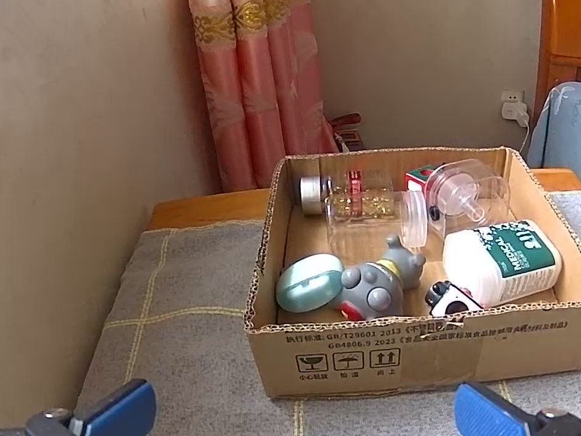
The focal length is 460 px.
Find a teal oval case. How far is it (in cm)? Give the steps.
Position in the image: (307, 283)
Edges: (299, 259), (320, 307)
Apparent span = √((320 - 299)² + (307 - 259)²) = 52 px
True span ≈ 4.4 cm
Distance from the camera = focal length · true span / apparent span = 460 · 4.4 / 52 = 38.9 cm
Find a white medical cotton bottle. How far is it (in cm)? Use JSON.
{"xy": [503, 258], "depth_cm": 33.8}
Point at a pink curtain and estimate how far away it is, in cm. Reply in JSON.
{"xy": [260, 63], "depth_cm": 71.1}
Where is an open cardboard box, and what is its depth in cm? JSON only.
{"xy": [410, 355], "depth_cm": 29.8}
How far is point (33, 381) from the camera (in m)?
0.311
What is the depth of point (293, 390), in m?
0.326
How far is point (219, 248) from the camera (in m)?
0.479
